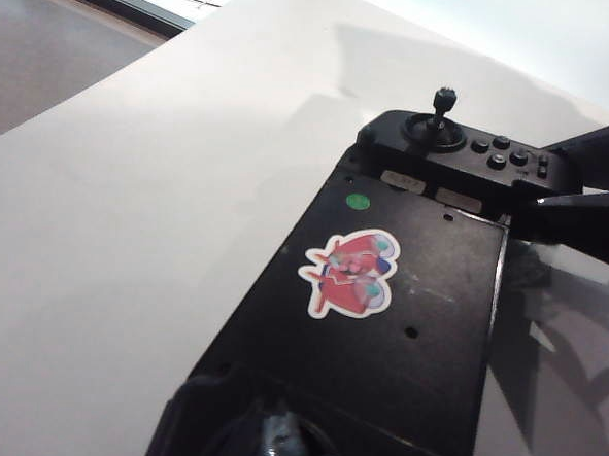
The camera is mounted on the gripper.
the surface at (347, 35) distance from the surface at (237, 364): 30.5 cm
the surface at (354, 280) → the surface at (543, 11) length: 43.7 cm
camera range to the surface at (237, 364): 13.3 cm
